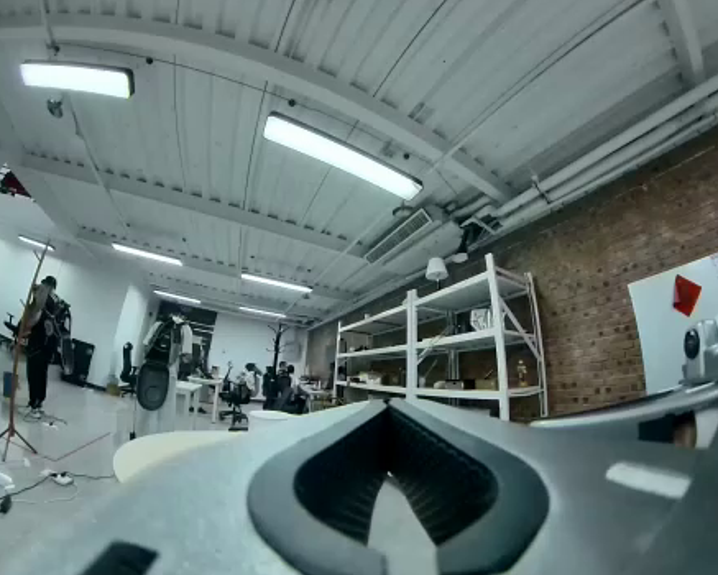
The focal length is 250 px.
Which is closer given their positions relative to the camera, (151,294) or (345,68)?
(345,68)

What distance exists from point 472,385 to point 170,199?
12.212 ft

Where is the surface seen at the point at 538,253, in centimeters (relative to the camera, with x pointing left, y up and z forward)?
(-166.0, 31.4, 196.8)

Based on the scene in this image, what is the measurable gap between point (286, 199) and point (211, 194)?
3.123 feet

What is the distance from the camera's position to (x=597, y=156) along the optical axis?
1246mm

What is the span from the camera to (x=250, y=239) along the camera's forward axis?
3.65 metres

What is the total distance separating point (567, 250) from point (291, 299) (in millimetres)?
5505

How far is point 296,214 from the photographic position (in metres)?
2.99

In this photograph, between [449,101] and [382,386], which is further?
[382,386]

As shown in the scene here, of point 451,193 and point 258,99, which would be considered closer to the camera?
point 258,99

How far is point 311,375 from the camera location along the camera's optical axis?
5871 mm

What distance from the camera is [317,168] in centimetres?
228.1

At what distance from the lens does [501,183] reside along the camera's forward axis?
2.09 meters

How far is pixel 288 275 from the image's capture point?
484.6cm

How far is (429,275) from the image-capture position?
237.2cm

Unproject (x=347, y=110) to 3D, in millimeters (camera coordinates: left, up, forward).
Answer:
(92, 1168, 1439)

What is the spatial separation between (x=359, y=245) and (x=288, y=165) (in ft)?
5.22
